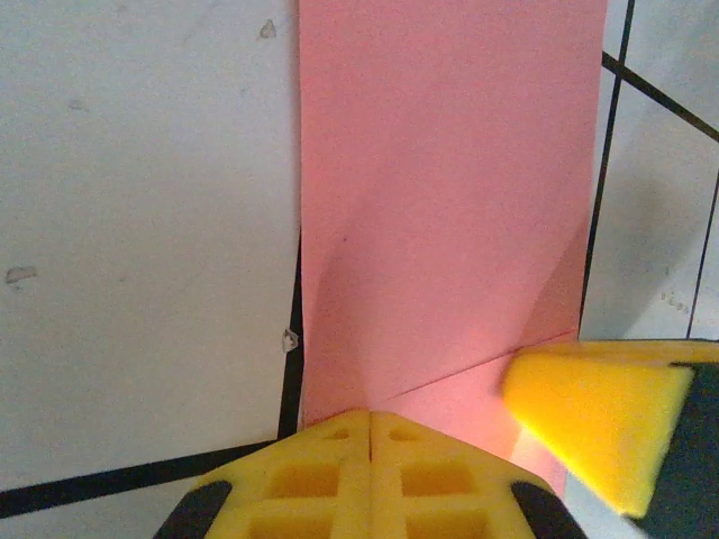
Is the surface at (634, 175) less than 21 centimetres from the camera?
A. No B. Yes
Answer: B
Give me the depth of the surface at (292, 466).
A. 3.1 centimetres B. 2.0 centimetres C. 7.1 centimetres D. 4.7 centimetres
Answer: C
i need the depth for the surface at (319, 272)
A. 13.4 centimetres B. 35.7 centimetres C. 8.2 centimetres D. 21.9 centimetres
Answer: C
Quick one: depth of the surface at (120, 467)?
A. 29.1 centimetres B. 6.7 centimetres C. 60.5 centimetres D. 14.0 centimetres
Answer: B
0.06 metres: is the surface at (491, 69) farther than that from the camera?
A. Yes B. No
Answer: A
